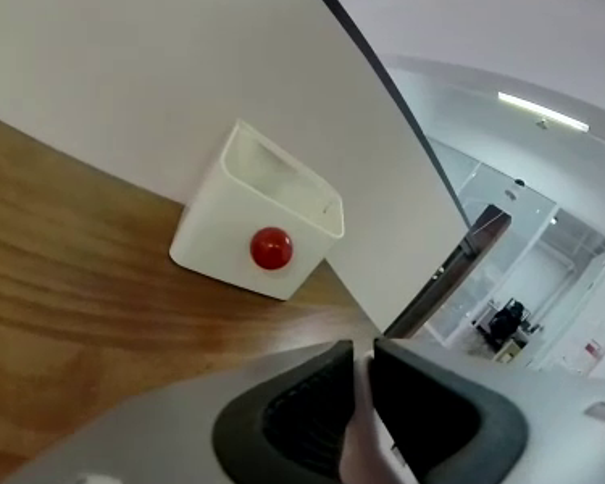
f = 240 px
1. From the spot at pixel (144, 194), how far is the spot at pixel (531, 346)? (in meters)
3.716 meters
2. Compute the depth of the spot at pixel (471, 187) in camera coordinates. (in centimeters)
270.7 centimeters
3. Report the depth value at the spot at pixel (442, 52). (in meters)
1.444 meters
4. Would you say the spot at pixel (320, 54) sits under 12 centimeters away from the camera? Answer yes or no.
no
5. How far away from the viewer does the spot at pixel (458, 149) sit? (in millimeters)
2806 millimeters
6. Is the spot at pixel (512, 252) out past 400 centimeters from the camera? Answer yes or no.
no
